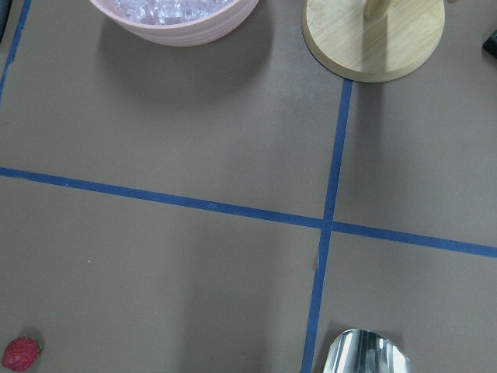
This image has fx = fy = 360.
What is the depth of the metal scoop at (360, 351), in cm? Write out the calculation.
Actual size ≈ 6.5 cm
Edge pixels: (329, 351), (400, 351)
Size in pixels = 400 - 329 = 71 px
Distance = focal length * actual size / size in pixels = 360 * 6.5 / 71 = 33.0 cm
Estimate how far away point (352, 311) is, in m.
0.354
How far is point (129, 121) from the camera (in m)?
0.407
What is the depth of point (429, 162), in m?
0.369
